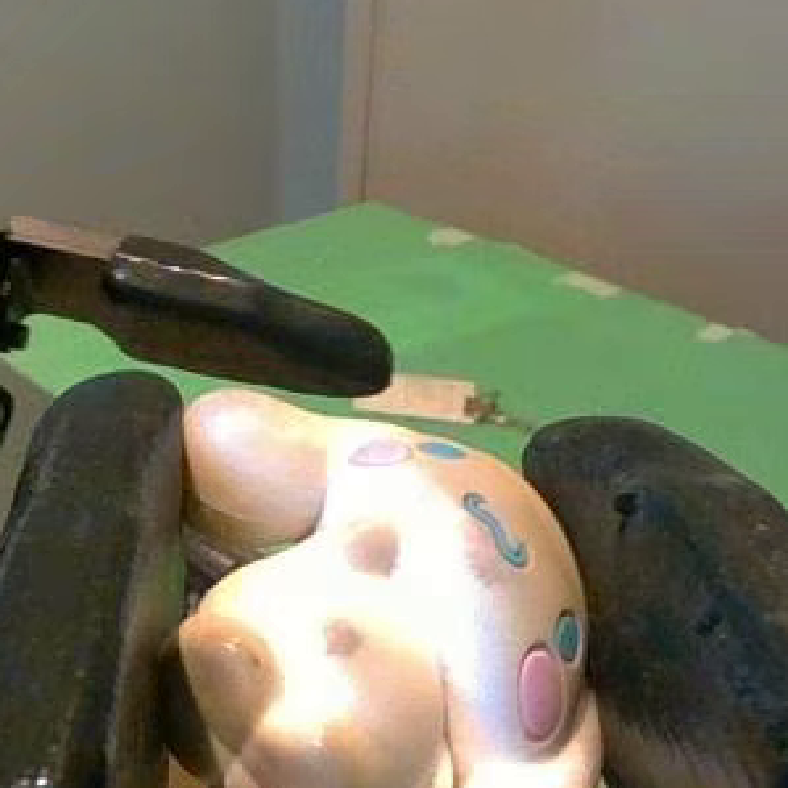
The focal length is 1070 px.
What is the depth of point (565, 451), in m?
0.10
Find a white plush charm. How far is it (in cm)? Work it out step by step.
Pixel: (391, 662)
Edge pixels: (184, 691), (595, 704)
Size in pixels = sqrt((595 - 184)^2 + (704 - 691)^2) = 411 px
Actual size ≈ 3.4 cm
Depth = focal length * actual size / size in pixels = 1070 * 3.4 / 411 = 8.9 cm
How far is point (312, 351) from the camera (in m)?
0.19
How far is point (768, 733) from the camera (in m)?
0.06
